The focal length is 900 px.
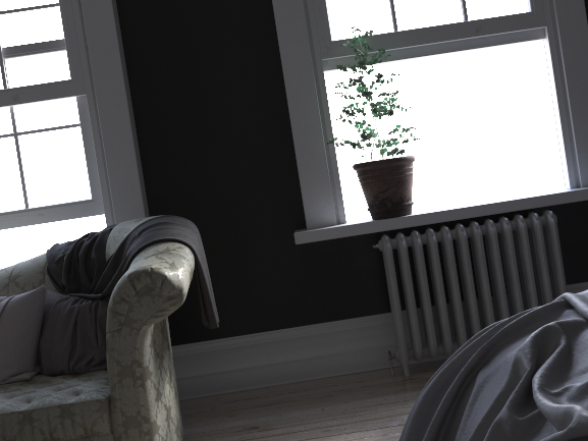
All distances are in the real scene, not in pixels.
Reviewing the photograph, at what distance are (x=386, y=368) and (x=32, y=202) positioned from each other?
2358mm

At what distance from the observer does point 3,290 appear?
16.1ft

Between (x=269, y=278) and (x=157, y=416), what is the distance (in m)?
1.69

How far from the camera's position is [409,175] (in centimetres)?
522

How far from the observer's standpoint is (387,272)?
5.14 metres

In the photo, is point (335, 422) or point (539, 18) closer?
point (335, 422)

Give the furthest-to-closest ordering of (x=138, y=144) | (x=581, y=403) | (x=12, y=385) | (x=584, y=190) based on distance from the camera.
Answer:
(x=138, y=144) → (x=584, y=190) → (x=12, y=385) → (x=581, y=403)

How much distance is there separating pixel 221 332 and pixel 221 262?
16.8 inches

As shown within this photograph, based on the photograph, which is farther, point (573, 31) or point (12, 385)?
point (573, 31)

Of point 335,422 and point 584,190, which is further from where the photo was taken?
point 584,190

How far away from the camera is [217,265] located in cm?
554

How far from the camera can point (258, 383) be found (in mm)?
5522

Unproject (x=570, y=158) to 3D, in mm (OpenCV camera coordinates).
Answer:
(1659, -373, 5338)

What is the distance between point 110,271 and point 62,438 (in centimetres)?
92

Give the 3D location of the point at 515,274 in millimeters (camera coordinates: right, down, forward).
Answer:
(1261, 308, 5104)

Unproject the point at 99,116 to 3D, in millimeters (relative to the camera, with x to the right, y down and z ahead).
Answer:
(-1143, -613, 5373)

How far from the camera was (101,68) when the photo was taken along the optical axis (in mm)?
5361

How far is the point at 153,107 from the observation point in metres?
5.50

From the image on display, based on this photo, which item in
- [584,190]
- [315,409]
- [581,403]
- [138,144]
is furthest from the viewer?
[138,144]

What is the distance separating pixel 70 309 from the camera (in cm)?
452

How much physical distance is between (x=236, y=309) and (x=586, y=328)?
325cm

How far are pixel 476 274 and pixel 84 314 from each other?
2257mm

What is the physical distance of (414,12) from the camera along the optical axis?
535cm
